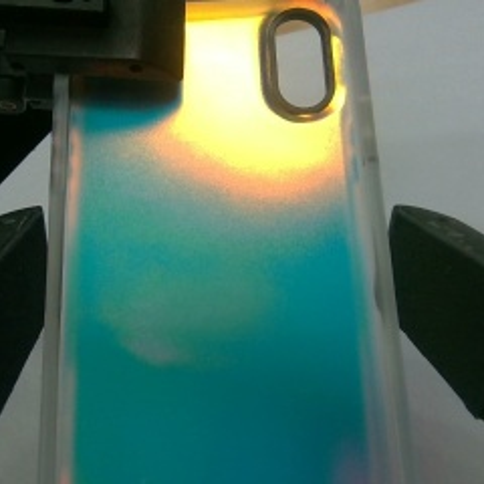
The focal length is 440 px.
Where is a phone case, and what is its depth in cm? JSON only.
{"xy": [222, 378], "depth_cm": 8.1}
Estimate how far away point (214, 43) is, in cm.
10.1
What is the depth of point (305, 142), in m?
0.095
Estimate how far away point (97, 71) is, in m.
0.094
